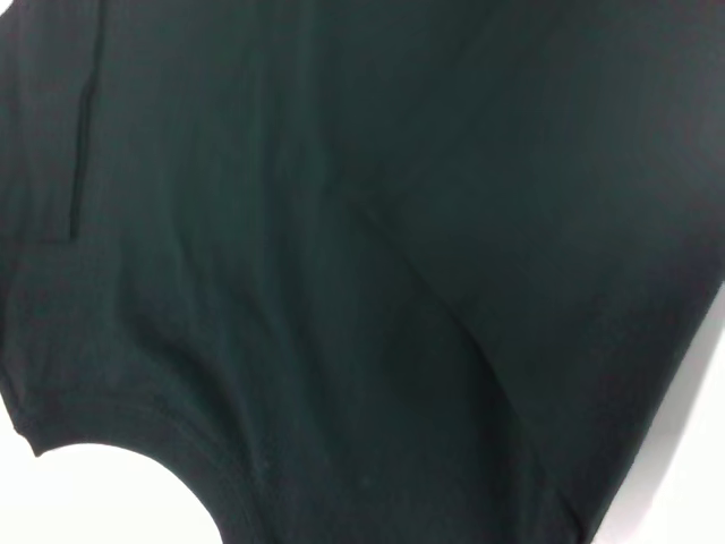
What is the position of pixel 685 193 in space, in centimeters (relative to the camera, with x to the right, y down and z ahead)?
(10.7, -2.7, 23.3)

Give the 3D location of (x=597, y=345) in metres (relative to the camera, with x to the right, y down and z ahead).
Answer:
(0.081, 0.025, 0.245)

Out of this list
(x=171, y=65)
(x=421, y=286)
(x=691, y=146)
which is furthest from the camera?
(x=171, y=65)

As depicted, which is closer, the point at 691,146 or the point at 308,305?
the point at 691,146

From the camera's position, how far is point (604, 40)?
244mm

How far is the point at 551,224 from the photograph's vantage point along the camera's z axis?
255 millimetres

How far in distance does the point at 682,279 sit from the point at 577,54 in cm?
8.8

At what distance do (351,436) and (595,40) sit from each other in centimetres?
17.8

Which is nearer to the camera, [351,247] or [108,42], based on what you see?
[351,247]

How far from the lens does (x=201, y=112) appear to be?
353 millimetres

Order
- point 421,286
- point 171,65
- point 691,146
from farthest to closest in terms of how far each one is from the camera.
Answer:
1. point 171,65
2. point 421,286
3. point 691,146

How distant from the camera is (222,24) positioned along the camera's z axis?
0.350 metres

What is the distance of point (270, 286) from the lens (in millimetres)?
312

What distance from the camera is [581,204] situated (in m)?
0.250

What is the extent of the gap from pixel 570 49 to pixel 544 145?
35mm

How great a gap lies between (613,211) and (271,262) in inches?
5.87

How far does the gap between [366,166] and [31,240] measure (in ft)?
0.812

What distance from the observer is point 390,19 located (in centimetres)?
29.1

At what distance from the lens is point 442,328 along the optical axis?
0.906 ft

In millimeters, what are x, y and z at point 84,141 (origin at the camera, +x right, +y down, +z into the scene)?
(-169, -79, 410)

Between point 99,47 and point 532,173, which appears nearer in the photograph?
point 532,173

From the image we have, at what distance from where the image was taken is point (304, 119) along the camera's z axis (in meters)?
0.309

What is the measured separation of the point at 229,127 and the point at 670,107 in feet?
0.660
